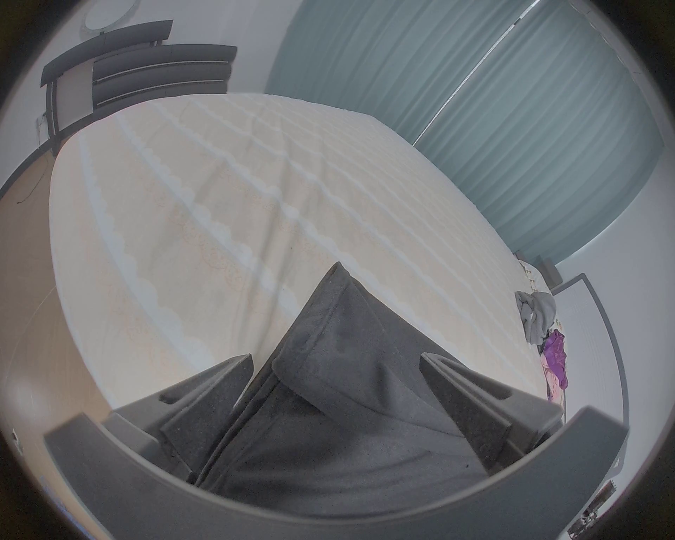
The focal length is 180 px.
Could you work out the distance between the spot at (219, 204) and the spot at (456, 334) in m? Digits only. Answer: 0.327
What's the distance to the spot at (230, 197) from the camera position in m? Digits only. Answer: 0.162
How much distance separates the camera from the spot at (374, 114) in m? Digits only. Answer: 1.192
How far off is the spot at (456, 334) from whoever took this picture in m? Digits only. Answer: 0.218
